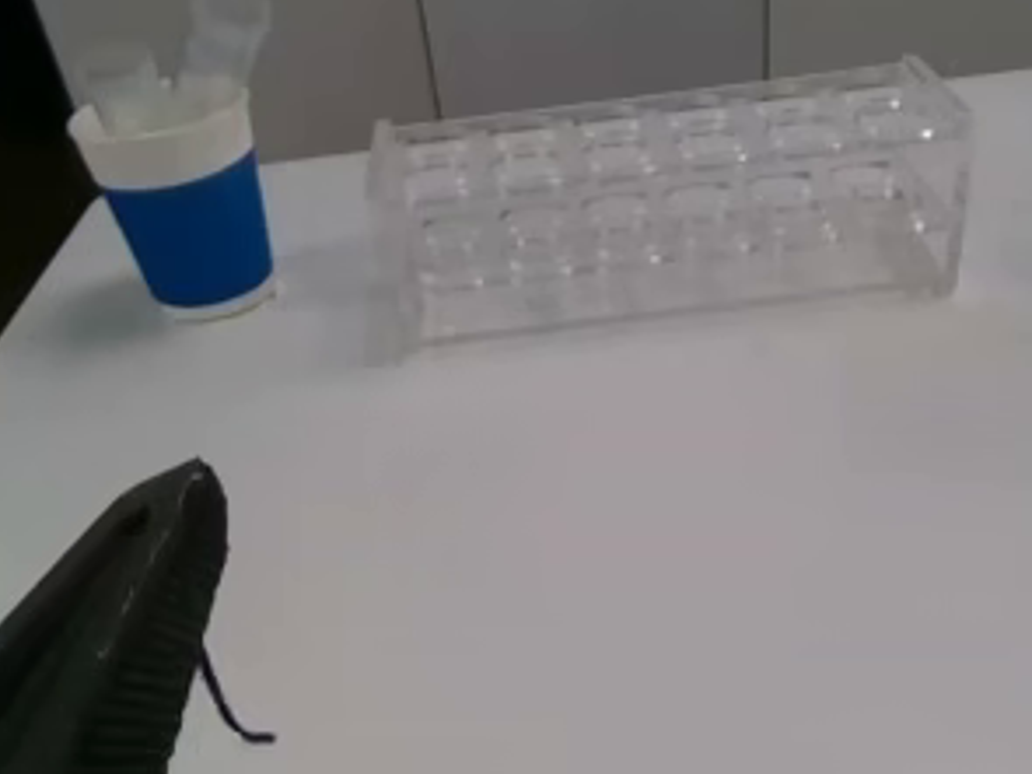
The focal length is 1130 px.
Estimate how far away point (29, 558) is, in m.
0.41
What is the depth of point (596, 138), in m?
0.48
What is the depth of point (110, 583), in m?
0.10
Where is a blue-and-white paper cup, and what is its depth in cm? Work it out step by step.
Location: (173, 176)
Edge pixels: (161, 130), (191, 316)
Span in pixels = sqrt((191 - 161)^2 + (316 - 130)^2) = 188 px
Physical span: about 8.4 cm
Distance from the camera = focal length * physical span / span in pixels = 1130 * 8.4 / 188 = 50.5 cm
